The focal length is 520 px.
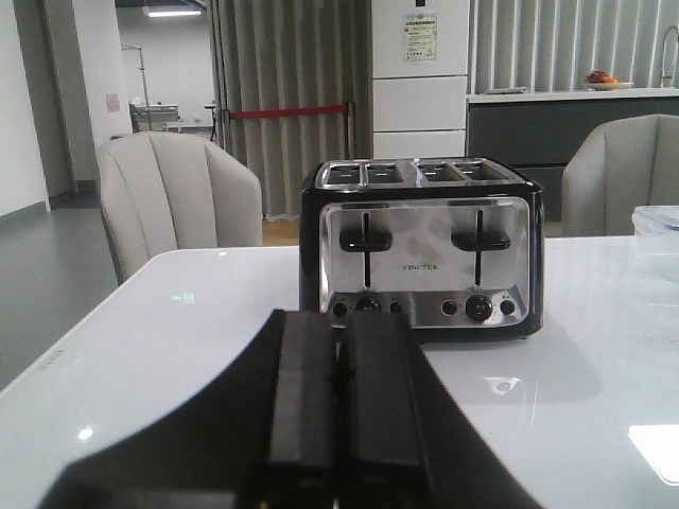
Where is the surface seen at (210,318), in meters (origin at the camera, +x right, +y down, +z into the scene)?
(-0.164, 0.111, 0.660)

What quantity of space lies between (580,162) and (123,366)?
1485 mm

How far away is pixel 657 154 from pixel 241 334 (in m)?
1.52

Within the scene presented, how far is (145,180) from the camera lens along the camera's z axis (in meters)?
1.50

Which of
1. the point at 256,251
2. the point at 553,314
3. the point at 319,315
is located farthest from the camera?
the point at 256,251

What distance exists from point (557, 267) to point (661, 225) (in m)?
0.15

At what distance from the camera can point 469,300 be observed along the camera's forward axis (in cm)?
54.3

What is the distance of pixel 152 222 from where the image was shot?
1492mm

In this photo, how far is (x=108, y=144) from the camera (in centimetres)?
144.1

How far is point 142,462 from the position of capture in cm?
6.4

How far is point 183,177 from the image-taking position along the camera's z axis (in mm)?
1581

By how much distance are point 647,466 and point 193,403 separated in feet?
1.36

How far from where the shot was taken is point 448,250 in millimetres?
536

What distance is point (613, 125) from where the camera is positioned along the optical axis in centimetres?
164.3

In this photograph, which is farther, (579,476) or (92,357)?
(92,357)

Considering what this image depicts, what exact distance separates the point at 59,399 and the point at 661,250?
863 millimetres

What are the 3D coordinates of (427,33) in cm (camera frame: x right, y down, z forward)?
(52.0, -118.7, 314.1)

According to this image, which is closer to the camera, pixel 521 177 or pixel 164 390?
pixel 164 390

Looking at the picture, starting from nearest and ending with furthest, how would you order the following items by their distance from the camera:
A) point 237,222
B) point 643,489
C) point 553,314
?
point 643,489 → point 553,314 → point 237,222

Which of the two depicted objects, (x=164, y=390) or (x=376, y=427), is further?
(x=164, y=390)

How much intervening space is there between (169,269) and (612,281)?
0.67 meters

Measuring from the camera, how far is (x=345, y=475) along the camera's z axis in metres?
0.07

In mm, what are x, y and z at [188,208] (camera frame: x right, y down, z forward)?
(-465, -69, 1594)
